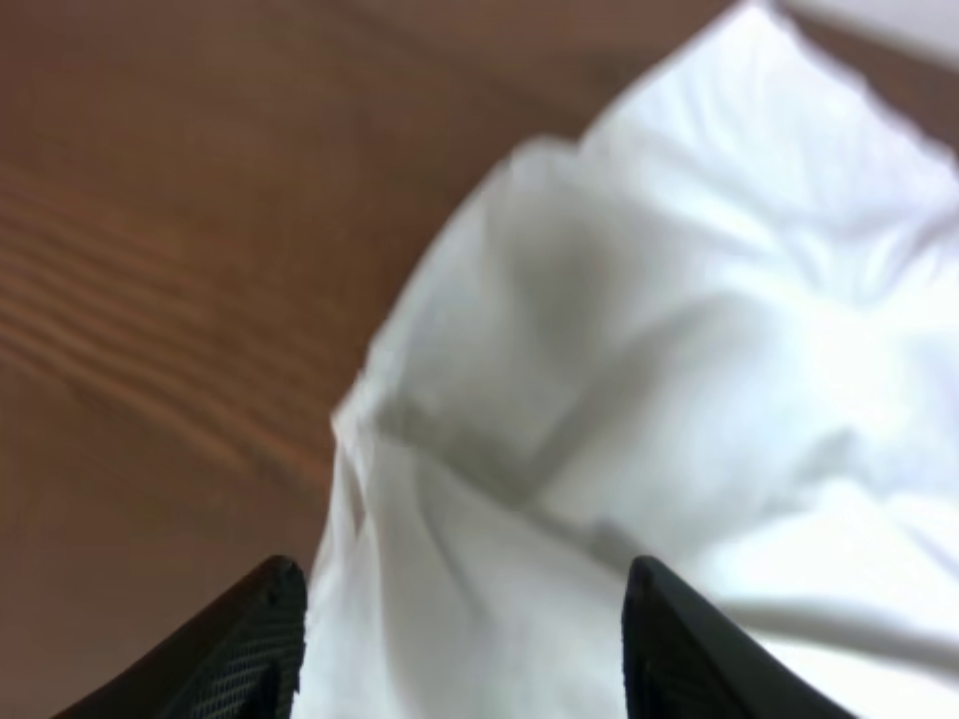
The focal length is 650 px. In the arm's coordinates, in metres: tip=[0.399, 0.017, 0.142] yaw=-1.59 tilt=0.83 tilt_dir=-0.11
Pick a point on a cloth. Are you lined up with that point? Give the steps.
Cloth: pixel (710, 376)
Where the gripper would land if it went straight down: (406, 604)
Error right in the picture ≈ 0.127 m
Error up in the picture ≈ 0.094 m
Picture right, in the arm's axes = (cos(yaw), sin(yaw)) = (cos(-1.59), sin(-1.59)) = (-0.019, -1.000)
Picture up, in the arm's axes = (-sin(yaw), cos(yaw)) = (1.000, -0.019)
Move = error right × picture right + error up × picture up = 0.127 × (-0.019, -1.000) + 0.094 × (1.000, -0.019) = (0.092, -0.129) m
New position = tip + move = (0.399, 0.017) + (0.092, -0.129) = (0.491, -0.112) m
Distance to move = √(0.092² + (-0.129)²) = 0.158 m
Lined up (within 0.02 m)? 0.158 ≥ 0.02, so no
